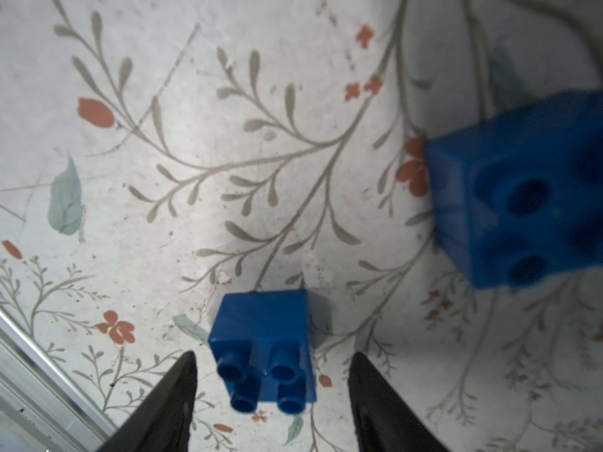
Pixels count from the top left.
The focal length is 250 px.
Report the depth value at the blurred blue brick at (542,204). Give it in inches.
approx. 2.1in
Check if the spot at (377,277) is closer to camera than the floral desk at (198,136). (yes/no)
no
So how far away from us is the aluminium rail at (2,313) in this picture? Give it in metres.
approx. 0.104m
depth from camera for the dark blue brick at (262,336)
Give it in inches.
approx. 3.0in
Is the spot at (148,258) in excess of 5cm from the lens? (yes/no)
yes
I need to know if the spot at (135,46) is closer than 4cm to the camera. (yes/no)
no
